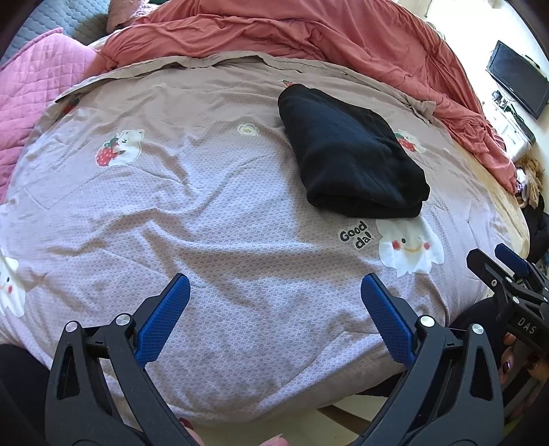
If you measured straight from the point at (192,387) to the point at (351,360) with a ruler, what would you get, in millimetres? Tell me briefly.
They're about 142mm apart.

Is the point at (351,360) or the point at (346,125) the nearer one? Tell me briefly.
Closer: the point at (351,360)

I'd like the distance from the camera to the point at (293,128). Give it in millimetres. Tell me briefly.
Depth: 278mm.

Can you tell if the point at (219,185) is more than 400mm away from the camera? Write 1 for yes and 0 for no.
0

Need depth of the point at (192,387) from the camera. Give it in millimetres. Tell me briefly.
Estimated at 122mm.

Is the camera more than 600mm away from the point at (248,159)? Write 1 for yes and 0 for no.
0

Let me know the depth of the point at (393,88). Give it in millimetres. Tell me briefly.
Depth: 524mm.

